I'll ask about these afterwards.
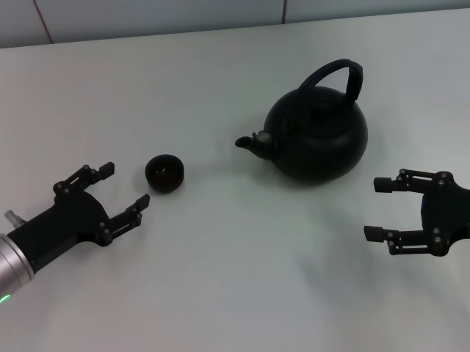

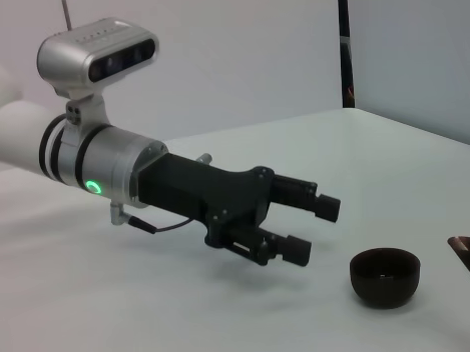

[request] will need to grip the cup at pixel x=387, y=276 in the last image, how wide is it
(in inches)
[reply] 2.0
